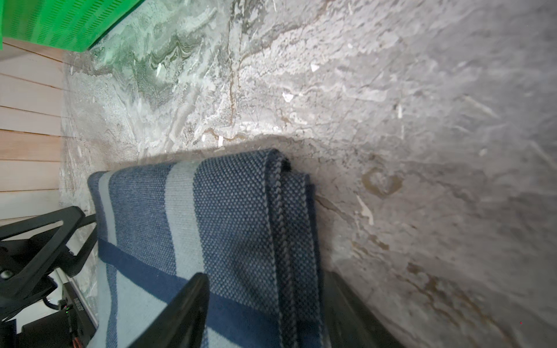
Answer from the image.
| distance from camera to pixel 49,23 (inches) | 10 |
| farther item, pixel 323,241 vs pixel 116,43 | pixel 116,43 |
| sensor-to-pixel 228,260 distance (inches) | 4 |
| pixel 47,126 farther than pixel 496,327 by (inches) | 17 |
| pixel 49,23 → pixel 300,169 length (inches) | 14 |
